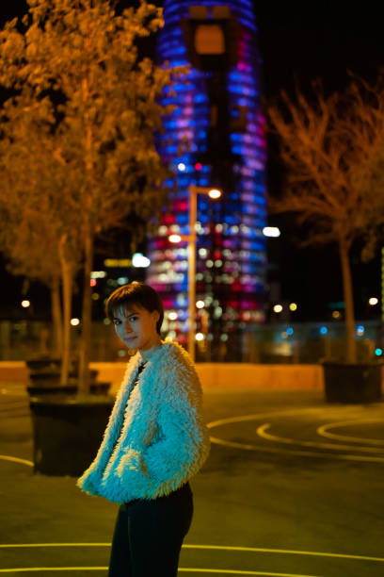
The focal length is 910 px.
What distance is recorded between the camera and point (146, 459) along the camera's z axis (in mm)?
3814

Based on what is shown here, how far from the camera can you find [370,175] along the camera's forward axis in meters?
18.4

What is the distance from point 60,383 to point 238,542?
11.1 metres

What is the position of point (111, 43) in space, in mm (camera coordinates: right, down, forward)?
(-1109, -3366, 12500)

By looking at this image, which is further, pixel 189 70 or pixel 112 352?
pixel 112 352

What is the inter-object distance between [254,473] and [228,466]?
2.11 feet

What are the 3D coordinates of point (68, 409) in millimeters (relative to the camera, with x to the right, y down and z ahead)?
(-1401, 1369, 10266)

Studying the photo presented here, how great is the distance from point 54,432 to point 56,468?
16.3 inches

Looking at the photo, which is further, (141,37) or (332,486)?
(141,37)

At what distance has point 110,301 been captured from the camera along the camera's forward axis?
4129mm

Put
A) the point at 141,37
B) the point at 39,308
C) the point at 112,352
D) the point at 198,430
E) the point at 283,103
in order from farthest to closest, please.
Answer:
the point at 39,308
the point at 112,352
the point at 283,103
the point at 141,37
the point at 198,430

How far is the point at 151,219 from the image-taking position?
1420 centimetres

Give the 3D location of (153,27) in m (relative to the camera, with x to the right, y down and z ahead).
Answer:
(-0.52, -3.54, 12.35)

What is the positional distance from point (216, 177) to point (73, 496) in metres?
6.17

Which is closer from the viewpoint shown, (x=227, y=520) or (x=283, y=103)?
(x=227, y=520)

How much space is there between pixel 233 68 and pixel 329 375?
11134 millimetres

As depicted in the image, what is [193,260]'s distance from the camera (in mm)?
24812

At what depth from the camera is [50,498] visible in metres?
9.08

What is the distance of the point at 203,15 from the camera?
10.8m

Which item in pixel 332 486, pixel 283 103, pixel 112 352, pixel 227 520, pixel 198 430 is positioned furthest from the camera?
pixel 112 352

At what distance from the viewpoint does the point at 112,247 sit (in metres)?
27.5

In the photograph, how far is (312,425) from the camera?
16.3 m

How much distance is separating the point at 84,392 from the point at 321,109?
14.3 metres
